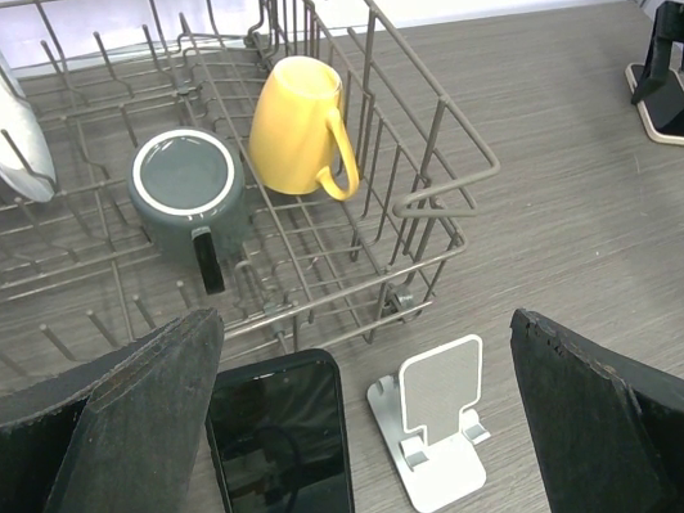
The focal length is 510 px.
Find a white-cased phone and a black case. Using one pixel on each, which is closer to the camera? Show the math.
White-cased phone: pixel (671, 108), depth ≈ 68.6 cm
Black case: pixel (278, 455), depth ≈ 28.1 cm
Comparison: 28.1 < 68.6
Answer: black case
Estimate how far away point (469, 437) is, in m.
0.383
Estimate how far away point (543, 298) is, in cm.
51.0
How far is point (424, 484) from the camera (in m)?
0.397
